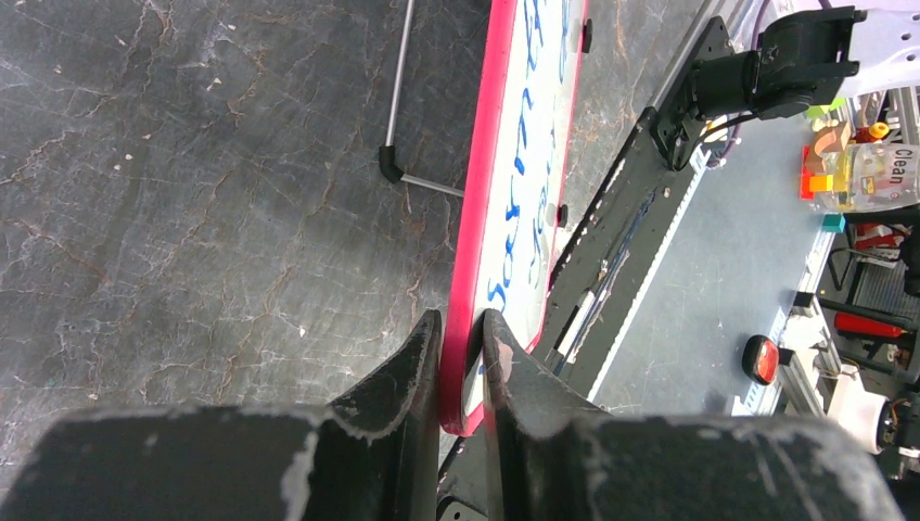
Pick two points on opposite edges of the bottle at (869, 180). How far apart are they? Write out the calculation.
Real size ~ 11.2 cm
Opposite edges: (869, 143), (869, 211)
Size in the image = 211 - 143 = 68 px
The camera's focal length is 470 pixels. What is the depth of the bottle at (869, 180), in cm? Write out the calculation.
Depth = focal length * real size / size in the image = 470 * 11.2 / 68 = 77.4 cm
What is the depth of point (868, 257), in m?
3.992
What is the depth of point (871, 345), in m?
3.969
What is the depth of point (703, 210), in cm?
58.4
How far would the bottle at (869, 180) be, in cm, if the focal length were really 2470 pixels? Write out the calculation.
Depth = focal length * real size / size in the image = 2470 * 11.2 / 68 = 406.8 cm
